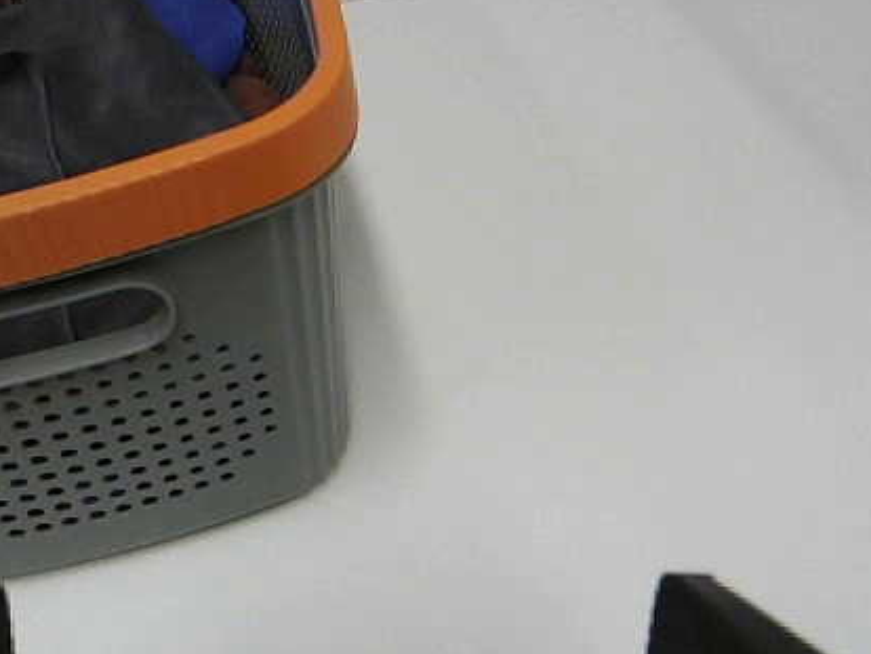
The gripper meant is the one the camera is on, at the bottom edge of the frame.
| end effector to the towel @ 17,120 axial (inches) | 16 |
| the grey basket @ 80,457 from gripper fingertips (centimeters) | 26 |
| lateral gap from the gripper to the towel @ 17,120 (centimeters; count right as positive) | -14 |
